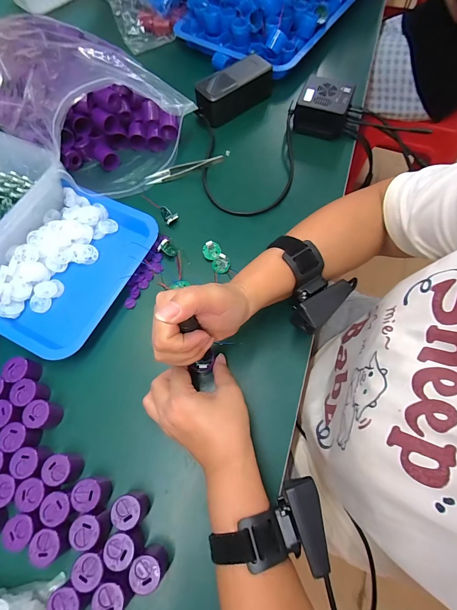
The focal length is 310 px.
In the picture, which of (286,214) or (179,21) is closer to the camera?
(286,214)

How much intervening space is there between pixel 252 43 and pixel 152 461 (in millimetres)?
707

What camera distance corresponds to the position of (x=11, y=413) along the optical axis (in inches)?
13.13

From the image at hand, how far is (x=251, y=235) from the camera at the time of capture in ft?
1.46

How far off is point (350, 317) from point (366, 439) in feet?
0.92

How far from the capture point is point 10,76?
0.44m

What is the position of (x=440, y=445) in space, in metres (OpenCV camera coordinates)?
(0.145, 0.096, 0.212)

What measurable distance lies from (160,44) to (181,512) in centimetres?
82.4

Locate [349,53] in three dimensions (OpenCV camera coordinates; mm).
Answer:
(249, -517, 639)

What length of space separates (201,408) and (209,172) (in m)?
0.36

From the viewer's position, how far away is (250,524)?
0.25m

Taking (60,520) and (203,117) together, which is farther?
(203,117)

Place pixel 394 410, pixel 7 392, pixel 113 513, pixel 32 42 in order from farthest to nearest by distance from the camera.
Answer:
pixel 32 42 → pixel 7 392 → pixel 113 513 → pixel 394 410

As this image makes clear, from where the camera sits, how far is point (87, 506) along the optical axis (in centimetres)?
29.6

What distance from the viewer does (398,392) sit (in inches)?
9.95

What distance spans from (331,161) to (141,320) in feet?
1.29

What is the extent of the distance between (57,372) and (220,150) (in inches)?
16.32

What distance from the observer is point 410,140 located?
0.94 metres

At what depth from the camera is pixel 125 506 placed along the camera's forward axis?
11.59 inches

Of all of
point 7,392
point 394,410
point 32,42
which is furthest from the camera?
point 32,42

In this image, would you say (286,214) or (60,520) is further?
(286,214)

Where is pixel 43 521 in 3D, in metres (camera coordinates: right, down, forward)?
(-0.175, 0.204, 0.293)

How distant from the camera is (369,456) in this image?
0.829 feet
